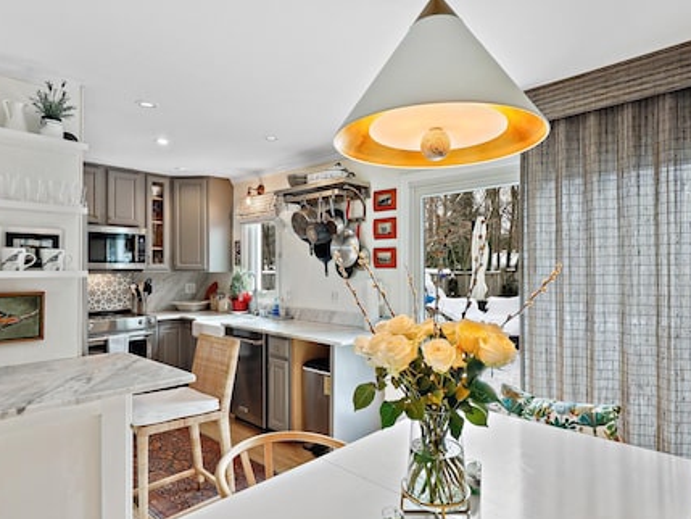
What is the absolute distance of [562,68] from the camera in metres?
2.40

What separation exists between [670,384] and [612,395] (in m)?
0.27

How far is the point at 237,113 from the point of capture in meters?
3.10

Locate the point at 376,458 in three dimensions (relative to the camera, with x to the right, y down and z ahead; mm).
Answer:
(97, 633, 1446)

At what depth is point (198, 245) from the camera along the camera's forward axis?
5043 millimetres

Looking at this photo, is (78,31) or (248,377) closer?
(78,31)

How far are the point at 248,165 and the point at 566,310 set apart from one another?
3.19 m

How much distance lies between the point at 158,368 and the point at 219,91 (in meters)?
1.59

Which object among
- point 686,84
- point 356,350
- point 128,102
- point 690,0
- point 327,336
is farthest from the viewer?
point 327,336

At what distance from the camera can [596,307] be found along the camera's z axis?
2.46 m

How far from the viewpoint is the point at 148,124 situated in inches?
131

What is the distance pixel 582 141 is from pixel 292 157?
8.08ft

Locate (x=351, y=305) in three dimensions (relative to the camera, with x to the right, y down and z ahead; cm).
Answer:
(6, 40, 397)

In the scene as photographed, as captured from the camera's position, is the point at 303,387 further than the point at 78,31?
Yes

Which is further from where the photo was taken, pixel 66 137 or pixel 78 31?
pixel 66 137

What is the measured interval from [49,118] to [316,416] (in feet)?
8.26

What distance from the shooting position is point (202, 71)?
246cm

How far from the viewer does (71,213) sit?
2.33 m

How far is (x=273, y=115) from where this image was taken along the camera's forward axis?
3.13 meters

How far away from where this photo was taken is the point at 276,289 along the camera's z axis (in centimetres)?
475

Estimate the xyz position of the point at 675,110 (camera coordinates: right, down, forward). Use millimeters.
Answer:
(1577, -707, 2261)

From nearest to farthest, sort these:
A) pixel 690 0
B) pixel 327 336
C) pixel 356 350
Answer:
pixel 356 350, pixel 690 0, pixel 327 336

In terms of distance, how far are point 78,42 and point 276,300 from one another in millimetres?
2994
